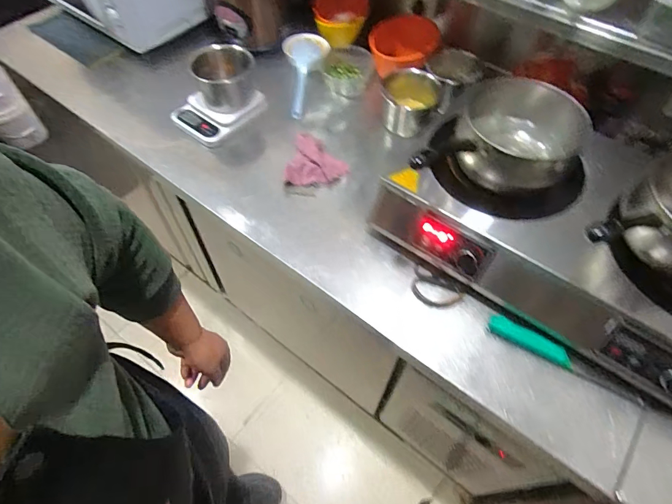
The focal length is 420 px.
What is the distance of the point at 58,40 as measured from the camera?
117.5cm

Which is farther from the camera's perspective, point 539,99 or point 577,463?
point 539,99

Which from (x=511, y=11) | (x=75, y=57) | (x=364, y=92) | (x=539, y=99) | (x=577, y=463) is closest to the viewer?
(x=577, y=463)

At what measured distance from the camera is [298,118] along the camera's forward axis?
1007 mm

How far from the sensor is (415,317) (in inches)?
29.44

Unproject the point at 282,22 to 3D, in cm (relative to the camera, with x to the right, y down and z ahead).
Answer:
(-15.7, -67.1, 121.3)

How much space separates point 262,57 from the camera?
104.4cm

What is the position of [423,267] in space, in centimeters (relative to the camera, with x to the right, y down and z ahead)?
(16.2, 2.9, 76.7)

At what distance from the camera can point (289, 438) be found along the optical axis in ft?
4.32

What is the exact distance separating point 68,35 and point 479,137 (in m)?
1.18

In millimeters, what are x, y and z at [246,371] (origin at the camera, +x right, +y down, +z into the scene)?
(-311, 415, 1437)

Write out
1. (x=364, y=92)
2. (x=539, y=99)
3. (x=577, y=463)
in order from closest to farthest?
(x=577, y=463), (x=539, y=99), (x=364, y=92)

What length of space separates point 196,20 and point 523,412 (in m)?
1.15

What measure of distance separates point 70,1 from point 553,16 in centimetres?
120.1

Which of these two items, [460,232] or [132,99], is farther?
[132,99]

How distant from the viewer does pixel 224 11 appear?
1.03 meters

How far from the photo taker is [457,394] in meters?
0.69

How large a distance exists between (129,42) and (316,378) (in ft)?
3.71

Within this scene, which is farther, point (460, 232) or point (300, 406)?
point (300, 406)

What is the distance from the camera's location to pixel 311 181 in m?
0.88

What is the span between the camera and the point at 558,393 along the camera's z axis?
66.3 centimetres

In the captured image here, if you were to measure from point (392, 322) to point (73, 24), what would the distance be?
3.918 feet

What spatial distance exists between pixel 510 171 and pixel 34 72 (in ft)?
4.25
